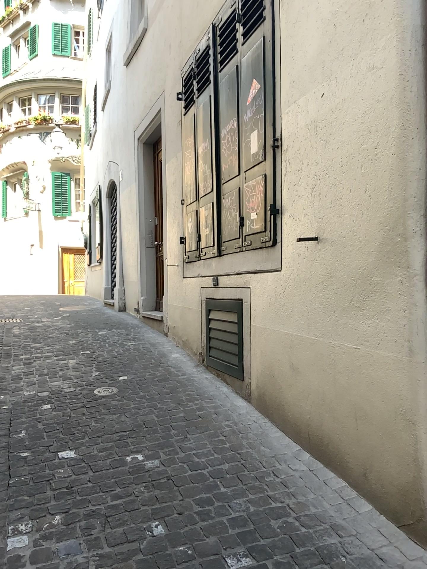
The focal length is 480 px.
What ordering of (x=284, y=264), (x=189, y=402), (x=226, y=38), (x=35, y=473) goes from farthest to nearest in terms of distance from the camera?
1. (x=226, y=38)
2. (x=189, y=402)
3. (x=284, y=264)
4. (x=35, y=473)

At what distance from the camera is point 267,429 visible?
3105 mm

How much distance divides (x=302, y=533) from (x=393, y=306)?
1.07 metres

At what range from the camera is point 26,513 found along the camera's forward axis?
2217 millimetres

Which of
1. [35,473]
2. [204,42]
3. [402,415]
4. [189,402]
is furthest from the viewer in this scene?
[204,42]

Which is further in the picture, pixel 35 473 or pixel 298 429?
pixel 298 429

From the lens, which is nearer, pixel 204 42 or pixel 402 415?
pixel 402 415

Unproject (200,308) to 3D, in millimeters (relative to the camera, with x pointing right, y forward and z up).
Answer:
(-138, 4605, -253)

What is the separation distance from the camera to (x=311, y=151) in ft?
8.70

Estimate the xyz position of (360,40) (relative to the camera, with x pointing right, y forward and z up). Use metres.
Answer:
(0.69, 2.24, 1.14)

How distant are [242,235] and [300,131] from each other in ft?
3.42

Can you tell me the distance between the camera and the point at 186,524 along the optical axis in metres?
2.13

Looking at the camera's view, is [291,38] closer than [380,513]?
No

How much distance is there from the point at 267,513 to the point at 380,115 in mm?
1887

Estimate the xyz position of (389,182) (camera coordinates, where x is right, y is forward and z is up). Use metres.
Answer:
(0.76, 2.08, 0.44)

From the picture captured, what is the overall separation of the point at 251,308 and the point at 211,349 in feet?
3.04

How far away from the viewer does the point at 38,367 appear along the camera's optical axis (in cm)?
451

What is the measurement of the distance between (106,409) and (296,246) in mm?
1810

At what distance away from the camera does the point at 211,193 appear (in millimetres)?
4219

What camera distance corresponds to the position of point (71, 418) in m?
3.31

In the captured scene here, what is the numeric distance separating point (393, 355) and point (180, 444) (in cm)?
144

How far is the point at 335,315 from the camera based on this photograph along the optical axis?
98.2 inches

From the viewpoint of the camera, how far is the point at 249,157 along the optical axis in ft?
11.4
